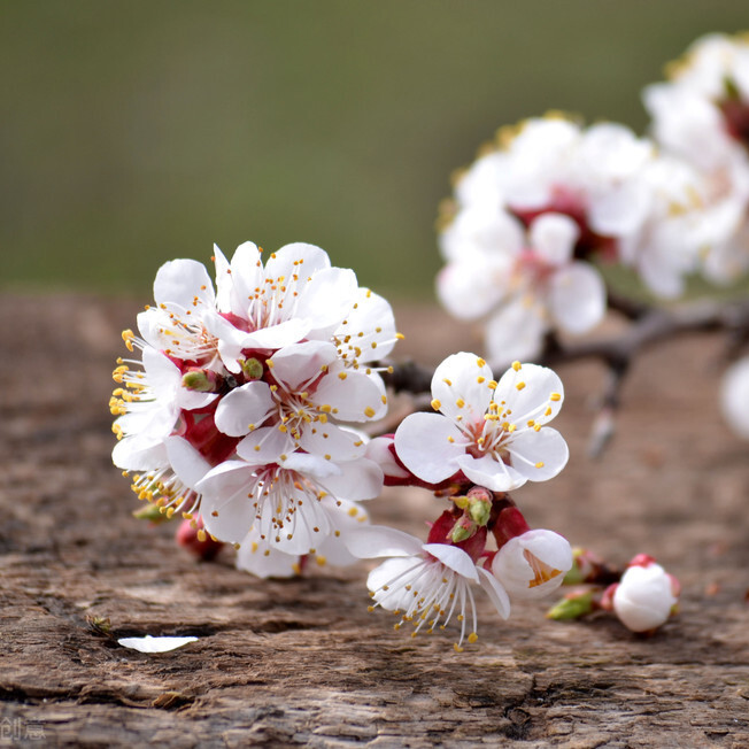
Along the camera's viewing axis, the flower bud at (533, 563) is 7.5 inches out.
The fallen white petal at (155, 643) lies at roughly 7.7 inches from the camera.
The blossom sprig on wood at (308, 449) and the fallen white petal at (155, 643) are 1.4 inches apart.
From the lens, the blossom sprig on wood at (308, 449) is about 7.4 inches away.
